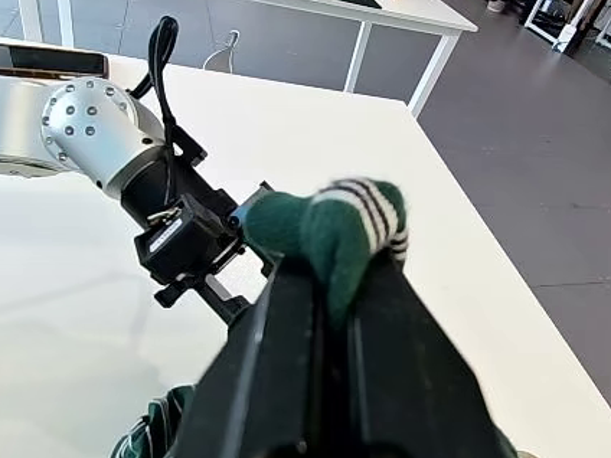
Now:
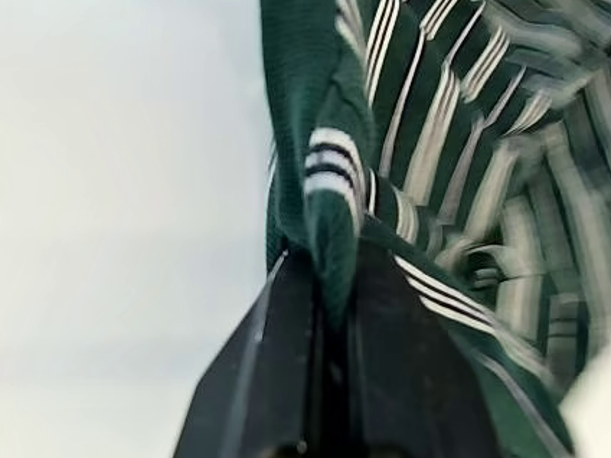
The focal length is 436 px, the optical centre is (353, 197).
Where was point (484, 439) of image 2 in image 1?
on the gripper
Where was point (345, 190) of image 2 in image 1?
moved
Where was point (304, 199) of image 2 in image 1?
on the gripper
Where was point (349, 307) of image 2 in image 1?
on the gripper
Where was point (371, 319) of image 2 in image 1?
on the gripper
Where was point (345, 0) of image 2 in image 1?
moved
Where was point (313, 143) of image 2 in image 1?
moved
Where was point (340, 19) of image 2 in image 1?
moved
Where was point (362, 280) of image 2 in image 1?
on the gripper
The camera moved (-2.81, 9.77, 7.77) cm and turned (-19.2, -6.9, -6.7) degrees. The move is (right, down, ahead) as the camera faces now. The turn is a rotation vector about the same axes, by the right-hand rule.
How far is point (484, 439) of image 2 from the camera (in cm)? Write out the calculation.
In image 1: it moves with the camera, so can't triangulate
Depth ≈ 5.5 cm
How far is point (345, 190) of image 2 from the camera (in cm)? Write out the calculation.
In image 1: it moved, so can't triangulate
Depth ≈ 7.1 cm
